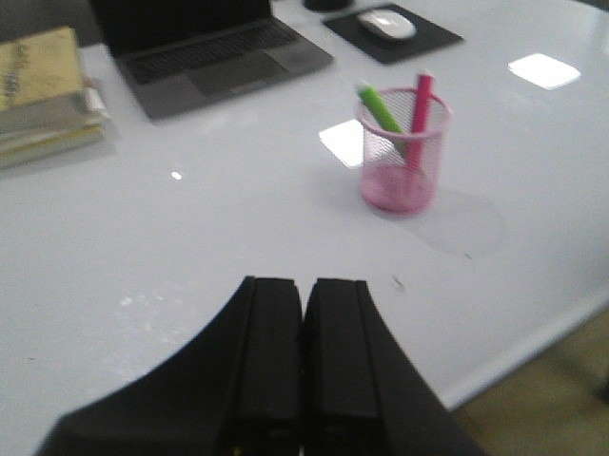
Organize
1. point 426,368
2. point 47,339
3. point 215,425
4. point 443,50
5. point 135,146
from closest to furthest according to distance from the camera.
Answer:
1. point 215,425
2. point 426,368
3. point 47,339
4. point 135,146
5. point 443,50

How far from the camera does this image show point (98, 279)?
1.437ft

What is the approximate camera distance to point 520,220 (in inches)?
18.52

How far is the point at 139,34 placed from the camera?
2.523 feet

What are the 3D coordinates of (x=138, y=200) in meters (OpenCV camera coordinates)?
(-0.185, -0.007, 0.520)

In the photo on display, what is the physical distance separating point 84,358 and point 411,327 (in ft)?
0.873

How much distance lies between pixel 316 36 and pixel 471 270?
0.549 m

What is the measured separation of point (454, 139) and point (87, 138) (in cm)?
46.3

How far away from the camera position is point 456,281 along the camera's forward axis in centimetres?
41.7

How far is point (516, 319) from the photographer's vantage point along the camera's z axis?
0.387 metres

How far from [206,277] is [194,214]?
0.092m

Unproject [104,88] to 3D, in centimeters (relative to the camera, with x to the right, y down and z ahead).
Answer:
(-30.5, -18.0, 71.4)

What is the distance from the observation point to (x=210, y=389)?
7.2 centimetres

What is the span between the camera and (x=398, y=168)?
0.443m

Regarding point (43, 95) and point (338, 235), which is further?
point (43, 95)

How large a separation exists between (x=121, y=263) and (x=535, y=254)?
39.1 cm

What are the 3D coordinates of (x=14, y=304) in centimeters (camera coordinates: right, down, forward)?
(-26.0, 8.8, 42.2)

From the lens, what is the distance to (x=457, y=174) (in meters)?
0.529

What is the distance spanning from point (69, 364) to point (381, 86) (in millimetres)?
527

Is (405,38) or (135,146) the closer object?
(135,146)

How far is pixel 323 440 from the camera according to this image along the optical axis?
72 millimetres

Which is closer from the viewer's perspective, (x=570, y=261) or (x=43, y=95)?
(x=570, y=261)

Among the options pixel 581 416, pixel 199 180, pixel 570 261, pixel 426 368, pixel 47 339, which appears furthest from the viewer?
pixel 581 416
